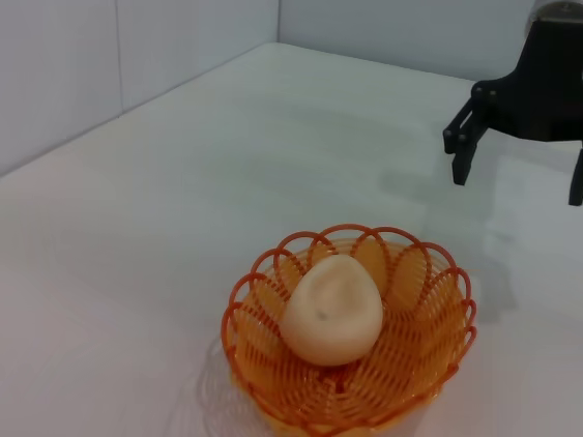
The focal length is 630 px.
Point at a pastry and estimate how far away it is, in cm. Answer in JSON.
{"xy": [331, 310], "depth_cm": 34.3}
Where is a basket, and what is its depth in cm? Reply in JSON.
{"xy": [408, 379], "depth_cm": 33.8}
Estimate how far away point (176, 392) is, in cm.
32.5
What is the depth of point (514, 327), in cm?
40.1
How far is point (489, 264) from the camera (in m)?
0.462
